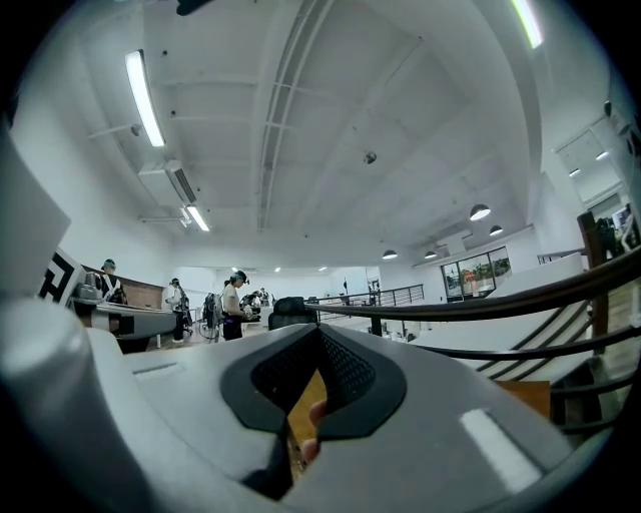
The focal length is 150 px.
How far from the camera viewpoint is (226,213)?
3.528 metres

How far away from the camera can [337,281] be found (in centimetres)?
537.4

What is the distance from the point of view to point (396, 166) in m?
2.671

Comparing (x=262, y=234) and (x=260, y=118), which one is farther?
(x=262, y=234)

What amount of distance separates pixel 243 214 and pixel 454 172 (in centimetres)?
527.5

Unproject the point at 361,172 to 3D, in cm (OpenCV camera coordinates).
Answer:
(81.0, -160.1, 285.8)

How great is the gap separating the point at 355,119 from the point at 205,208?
12.405 feet

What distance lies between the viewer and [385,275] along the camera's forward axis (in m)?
5.236

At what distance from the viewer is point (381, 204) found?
3.803m

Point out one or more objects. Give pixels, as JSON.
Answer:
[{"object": "table", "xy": [304, 404]}]

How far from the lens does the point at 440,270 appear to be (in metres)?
5.527

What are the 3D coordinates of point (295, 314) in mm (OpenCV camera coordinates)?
(-236, 582, 1300)

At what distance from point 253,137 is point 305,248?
11.052 ft

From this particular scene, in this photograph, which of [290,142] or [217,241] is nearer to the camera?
[290,142]

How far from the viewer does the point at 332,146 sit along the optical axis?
231.3cm

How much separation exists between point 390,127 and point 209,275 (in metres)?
5.986

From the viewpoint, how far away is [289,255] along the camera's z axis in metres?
4.569

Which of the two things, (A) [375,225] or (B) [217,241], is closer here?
(B) [217,241]
